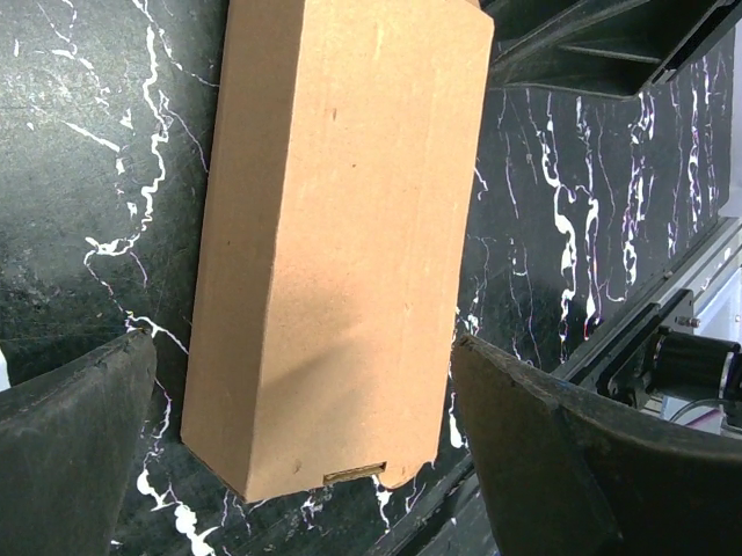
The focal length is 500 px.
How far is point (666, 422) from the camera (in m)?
0.081
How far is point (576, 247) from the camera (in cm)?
37.1
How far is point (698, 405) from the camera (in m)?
0.460
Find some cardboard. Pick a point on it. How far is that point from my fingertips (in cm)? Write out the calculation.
Where the fingertips would meet: pixel (301, 342), depth ≈ 14.9 cm
Cardboard: pixel (354, 78), depth ≈ 15.9 cm
Forward = object depth - fingertip depth = 15.9 - 14.9 = 1.0 cm
Right of the fingertips ≈ 1.6 cm
Down from the fingertips ≈ -8.3 cm
Total distance = √(forward² + right² + down²) = √(1.0² + 1.6² + (-8.3)²) = 8.5 cm
